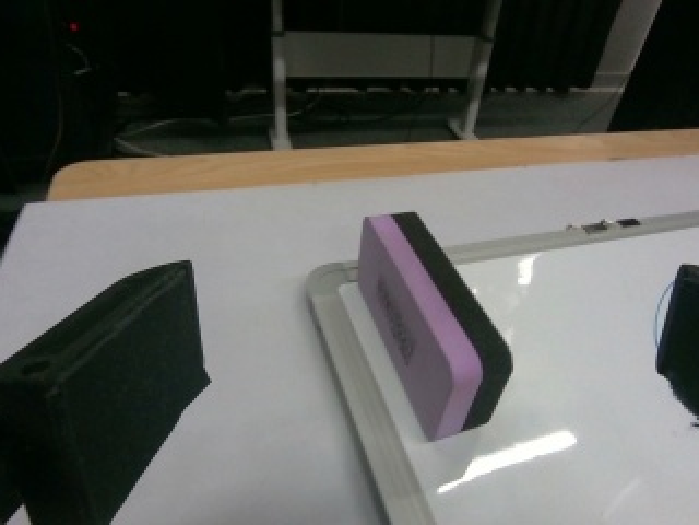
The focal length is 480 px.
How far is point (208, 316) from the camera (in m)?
0.261
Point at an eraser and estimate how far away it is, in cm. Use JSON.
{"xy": [444, 342], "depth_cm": 18.4}
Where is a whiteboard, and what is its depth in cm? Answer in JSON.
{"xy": [590, 453], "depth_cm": 21.1}
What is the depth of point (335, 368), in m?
0.232
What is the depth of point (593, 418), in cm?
22.5
